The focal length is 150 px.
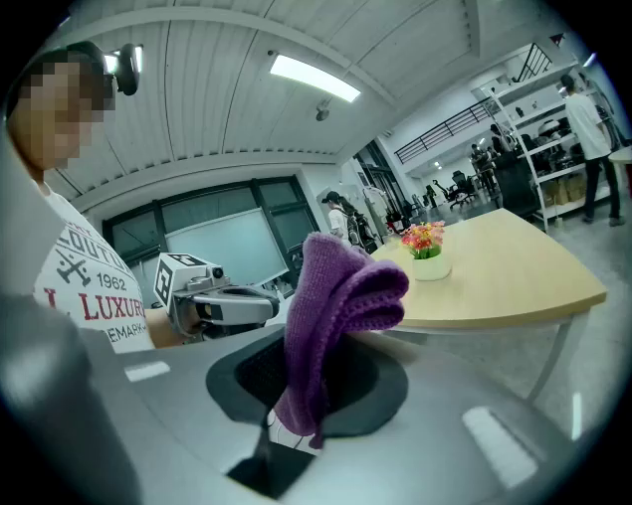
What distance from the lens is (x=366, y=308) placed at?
83 millimetres

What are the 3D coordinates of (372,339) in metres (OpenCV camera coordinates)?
(0.034, 0.052, 0.080)

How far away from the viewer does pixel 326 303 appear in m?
0.082

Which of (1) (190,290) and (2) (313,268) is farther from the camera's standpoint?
(1) (190,290)

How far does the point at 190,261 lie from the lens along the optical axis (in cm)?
20.1

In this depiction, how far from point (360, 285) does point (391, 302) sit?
25 millimetres

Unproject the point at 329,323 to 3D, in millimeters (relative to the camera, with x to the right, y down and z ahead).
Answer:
(8, 39, 78)

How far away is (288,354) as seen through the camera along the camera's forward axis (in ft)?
0.258

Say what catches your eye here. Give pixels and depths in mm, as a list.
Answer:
- cloth [340, 293]: 81 mm

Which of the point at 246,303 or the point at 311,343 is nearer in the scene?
the point at 311,343

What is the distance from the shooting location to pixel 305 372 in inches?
3.11

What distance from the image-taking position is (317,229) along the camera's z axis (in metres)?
3.009

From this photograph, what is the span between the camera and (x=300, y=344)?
0.255 feet

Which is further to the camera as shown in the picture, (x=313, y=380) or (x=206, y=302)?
(x=206, y=302)

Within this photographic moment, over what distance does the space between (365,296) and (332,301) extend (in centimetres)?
2.1

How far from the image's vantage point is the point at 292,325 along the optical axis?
80 mm

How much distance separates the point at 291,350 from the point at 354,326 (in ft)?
0.136

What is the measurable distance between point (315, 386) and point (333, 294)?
0.208 feet
